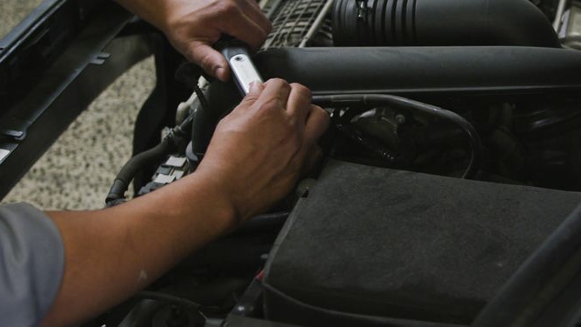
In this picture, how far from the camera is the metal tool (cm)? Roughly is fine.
120 centimeters.
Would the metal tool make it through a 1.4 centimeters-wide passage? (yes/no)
No.
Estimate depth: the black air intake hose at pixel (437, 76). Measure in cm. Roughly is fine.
116 centimeters.
